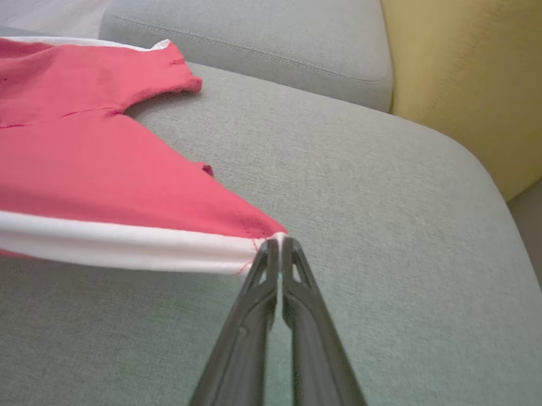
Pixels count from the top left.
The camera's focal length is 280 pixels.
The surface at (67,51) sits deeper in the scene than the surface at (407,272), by 72 millimeters.
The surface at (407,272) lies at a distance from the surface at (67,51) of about 388 millimeters.
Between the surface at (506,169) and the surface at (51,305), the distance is 678 millimeters.
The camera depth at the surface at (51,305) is 159 millimeters.
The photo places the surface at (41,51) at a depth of 277 millimeters.
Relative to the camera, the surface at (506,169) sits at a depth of 507 millimeters.
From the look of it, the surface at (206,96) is 313 millimeters from the camera.
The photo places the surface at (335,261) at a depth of 211 millimeters.
